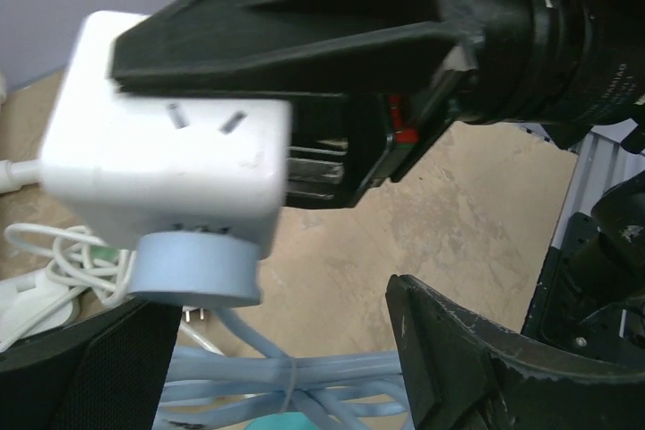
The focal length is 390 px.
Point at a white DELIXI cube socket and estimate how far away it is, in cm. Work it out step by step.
Location: (162, 166)
Opposite edges: (46, 131), (284, 193)
Apparent size = sqrt((284 - 46)^2 + (193 - 131)^2) = 246 px
Physical size: about 5.6 cm
Distance from the camera = focal length * physical size / apparent size = 390 * 5.6 / 246 = 8.9 cm
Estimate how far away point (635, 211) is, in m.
0.32
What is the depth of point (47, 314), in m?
0.32
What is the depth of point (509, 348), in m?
0.08
